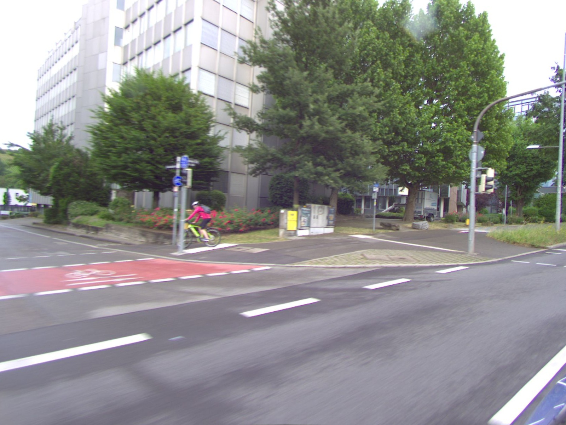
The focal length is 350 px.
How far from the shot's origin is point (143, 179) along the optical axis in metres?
18.4

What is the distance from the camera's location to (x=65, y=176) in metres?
27.1

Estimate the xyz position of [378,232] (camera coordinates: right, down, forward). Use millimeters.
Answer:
(4987, 1013, 18249)

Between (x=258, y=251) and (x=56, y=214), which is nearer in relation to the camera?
(x=258, y=251)

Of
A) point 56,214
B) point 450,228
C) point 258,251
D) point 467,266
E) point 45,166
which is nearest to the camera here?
point 467,266

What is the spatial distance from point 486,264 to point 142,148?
15.8 m

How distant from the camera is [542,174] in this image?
3934 cm

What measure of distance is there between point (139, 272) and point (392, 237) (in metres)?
11.8

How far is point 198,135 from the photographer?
61.3 ft

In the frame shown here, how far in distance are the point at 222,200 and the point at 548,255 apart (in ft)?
57.4

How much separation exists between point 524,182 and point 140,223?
4165 centimetres

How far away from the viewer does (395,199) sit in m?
42.9

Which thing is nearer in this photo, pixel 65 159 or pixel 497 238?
pixel 497 238

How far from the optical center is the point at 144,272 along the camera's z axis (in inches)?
347

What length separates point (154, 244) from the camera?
1551 cm

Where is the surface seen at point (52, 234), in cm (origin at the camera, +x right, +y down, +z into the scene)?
(-1526, 140, 2351)

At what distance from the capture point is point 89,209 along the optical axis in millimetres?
27186

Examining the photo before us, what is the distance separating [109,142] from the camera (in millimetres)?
18574

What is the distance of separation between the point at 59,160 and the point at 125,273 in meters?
23.6

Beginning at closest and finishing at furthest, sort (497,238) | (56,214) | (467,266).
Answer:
(467,266) < (497,238) < (56,214)

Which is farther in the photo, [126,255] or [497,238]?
[497,238]

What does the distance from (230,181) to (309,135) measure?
478 inches

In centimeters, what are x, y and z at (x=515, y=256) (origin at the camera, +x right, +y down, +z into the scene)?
(819, 148, 1226)
